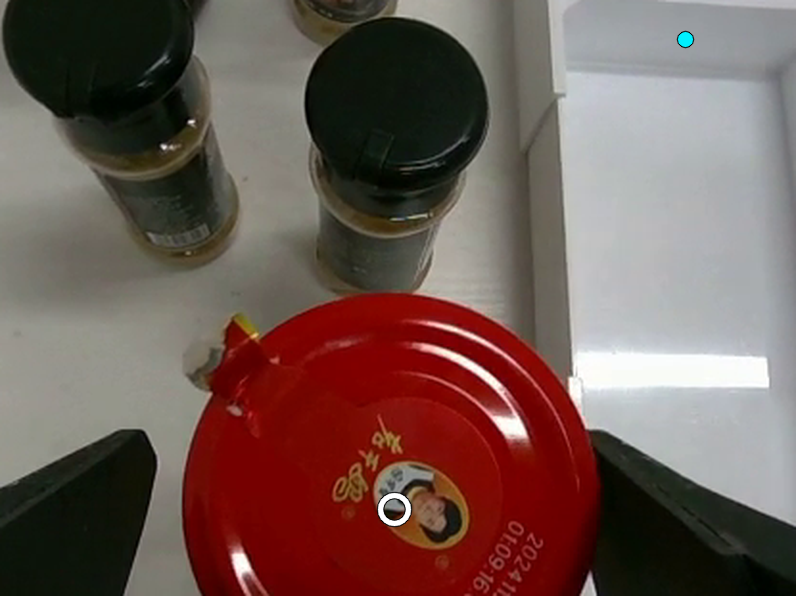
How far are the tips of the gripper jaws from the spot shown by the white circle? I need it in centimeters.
3.7
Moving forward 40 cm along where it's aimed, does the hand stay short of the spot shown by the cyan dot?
No.
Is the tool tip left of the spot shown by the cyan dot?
Yes.
